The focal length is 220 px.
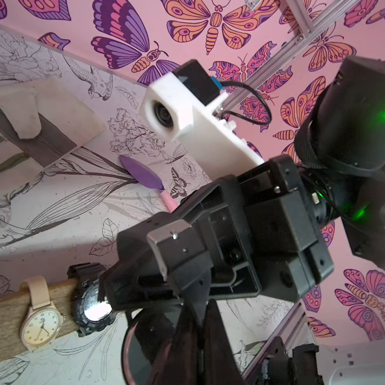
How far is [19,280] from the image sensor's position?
284 millimetres

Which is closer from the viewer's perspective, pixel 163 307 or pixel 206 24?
pixel 163 307

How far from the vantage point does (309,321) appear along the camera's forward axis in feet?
2.403

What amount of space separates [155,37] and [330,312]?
36.54 inches

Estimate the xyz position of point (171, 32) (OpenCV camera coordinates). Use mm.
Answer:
(-53, -390, 554)

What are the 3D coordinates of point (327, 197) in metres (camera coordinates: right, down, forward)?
(0.103, 0.004, 0.160)

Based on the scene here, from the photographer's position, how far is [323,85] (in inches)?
26.28

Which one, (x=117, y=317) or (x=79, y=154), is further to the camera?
(x=79, y=154)

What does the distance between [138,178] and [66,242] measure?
169mm

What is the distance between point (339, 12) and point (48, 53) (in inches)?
31.39

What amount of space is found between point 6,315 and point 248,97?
88.5cm

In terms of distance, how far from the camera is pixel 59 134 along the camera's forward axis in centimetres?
39.0

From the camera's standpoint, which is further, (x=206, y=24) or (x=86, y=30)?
(x=206, y=24)

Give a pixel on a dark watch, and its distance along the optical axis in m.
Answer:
(94, 308), 0.238 m

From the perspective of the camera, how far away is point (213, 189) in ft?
0.410

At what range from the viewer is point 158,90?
0.133m

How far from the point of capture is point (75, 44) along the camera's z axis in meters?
0.503

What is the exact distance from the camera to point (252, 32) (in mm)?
635
